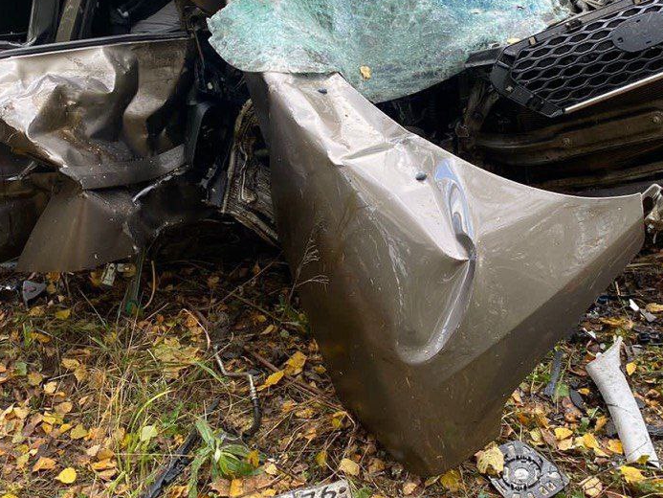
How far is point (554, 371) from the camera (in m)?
2.748
